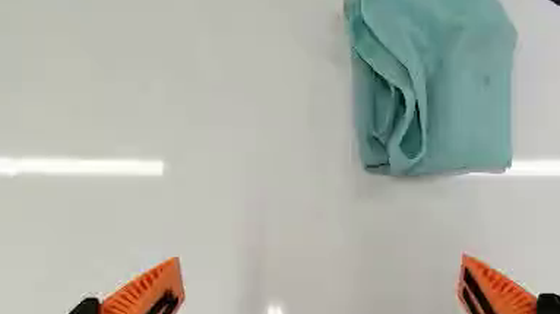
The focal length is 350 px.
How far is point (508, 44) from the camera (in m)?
0.374
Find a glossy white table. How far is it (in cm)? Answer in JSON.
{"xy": [259, 117], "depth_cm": 37.1}
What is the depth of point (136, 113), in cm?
37.4
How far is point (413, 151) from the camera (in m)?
0.328
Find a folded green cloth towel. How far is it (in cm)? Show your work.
Location: (442, 81)
Endpoints: (352, 79), (512, 70)
Apparent span = √((512 - 352)² + (79 - 70)²) = 160 px
Physical span ≈ 16.7 cm
Distance from the camera = focal length × physical span / apparent span = 350 × 16.7 / 160 = 36.5 cm
